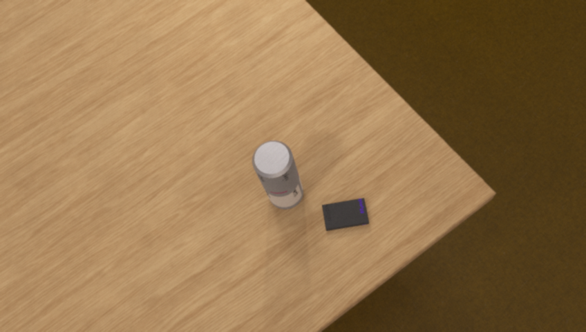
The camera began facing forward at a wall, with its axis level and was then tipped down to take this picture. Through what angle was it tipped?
66 deg
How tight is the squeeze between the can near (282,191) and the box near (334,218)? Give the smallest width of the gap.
3.2 centimetres
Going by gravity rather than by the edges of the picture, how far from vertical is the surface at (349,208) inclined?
90 deg
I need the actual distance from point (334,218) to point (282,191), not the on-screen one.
9.7 centimetres
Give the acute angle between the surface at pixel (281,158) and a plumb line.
90 deg
